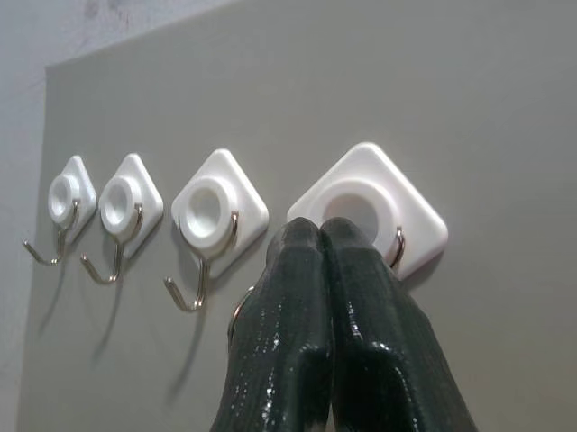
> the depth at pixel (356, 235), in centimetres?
~8.9 centimetres
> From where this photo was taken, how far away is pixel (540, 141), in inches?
~3.7 inches
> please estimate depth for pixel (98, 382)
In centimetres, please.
~18.4 centimetres
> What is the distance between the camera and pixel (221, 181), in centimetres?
~14.4 centimetres
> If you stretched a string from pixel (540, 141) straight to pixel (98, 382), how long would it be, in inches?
~8.3 inches
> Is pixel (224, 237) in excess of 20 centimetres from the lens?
no
